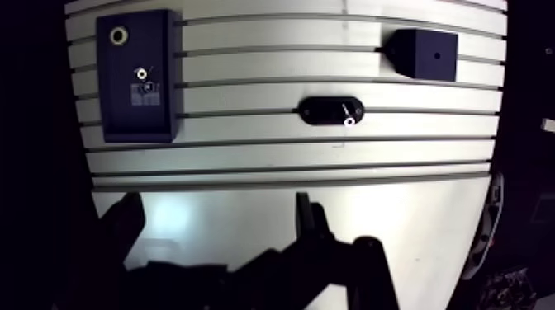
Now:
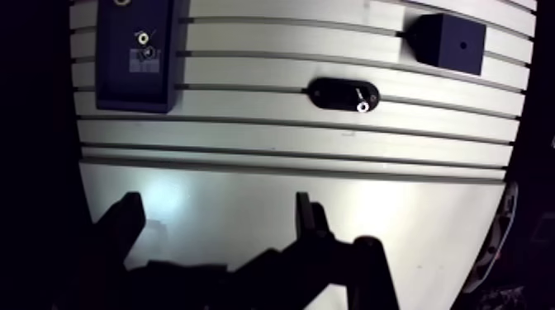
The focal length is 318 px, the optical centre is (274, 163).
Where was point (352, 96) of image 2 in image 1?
[338, 111]
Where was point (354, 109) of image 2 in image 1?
[342, 124]
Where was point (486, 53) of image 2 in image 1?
[461, 57]
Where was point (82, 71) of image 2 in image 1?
[86, 107]
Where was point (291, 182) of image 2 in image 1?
[291, 194]
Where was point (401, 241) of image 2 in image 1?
[397, 238]
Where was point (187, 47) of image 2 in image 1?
[184, 79]
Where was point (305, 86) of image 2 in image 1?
[296, 106]
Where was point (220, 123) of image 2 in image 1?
[220, 146]
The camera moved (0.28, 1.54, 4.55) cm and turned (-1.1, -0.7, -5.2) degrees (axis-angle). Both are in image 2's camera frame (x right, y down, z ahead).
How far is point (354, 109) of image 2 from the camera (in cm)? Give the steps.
Match in image 1: (342, 124)
Lens distortion: small
With the camera's turn undone = (342, 124) rotated by (1.1, 0.7, 5.2) degrees = (350, 124)
Parallax in y = 124 - 109 = 15 px
Pixels from centre = 124 - 163 = -39 px
Depth = (focal length * move down - pixels from centre * move ahead) / parallax = (318 * 1.54 - (-39) * 4.55) / 15 = (489.72 - (-177.45)) / 15 = 667.17 / 15 = 44.5 cm
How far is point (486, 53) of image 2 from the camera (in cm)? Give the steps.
Match in image 1: (461, 57)
Lens distortion: too large to triangulate
Depth by eye ≈ 41.4 cm
